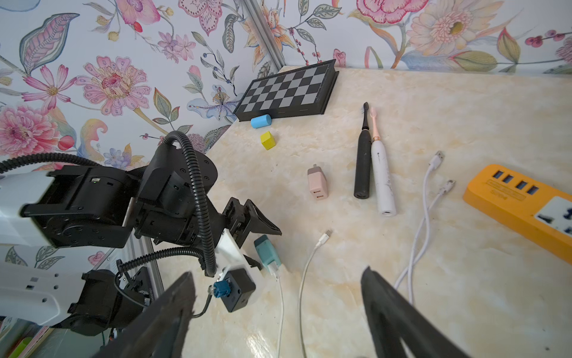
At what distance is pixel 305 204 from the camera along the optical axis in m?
0.397

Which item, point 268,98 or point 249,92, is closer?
point 268,98

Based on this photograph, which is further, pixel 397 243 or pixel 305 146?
pixel 305 146

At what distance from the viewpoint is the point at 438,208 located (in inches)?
11.35

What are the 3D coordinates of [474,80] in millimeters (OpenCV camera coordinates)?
(360, -156, 367)

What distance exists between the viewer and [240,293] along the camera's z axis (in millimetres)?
221

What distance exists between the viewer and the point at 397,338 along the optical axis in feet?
0.257

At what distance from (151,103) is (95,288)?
0.465 m

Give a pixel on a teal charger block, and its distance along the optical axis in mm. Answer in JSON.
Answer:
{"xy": [266, 252], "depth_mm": 333}

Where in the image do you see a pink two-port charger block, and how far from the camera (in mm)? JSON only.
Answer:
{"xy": [318, 186], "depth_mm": 357}

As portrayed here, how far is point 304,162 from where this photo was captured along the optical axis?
1.498ft

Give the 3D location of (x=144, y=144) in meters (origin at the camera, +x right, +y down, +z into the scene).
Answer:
(-0.426, -0.080, 0.632)

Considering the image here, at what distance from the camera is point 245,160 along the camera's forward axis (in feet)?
1.867

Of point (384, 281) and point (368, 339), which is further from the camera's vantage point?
point (368, 339)

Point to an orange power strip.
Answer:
(519, 205)

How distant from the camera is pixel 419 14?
1.276 ft

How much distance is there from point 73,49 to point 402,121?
760mm

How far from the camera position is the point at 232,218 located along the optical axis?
0.293 metres

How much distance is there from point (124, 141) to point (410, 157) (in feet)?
2.415

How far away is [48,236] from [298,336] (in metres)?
0.308
